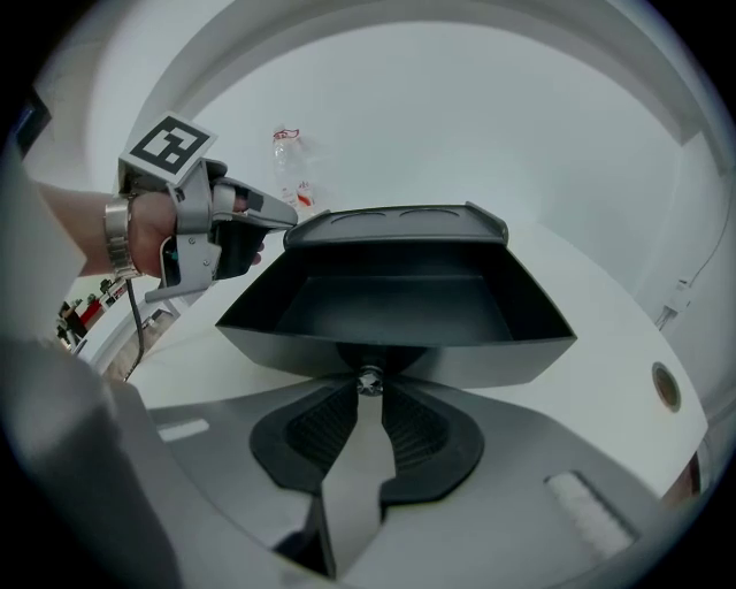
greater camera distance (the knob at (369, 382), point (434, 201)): point (434, 201)
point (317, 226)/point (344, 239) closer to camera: point (344, 239)
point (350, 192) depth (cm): 45.2
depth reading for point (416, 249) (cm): 17.4
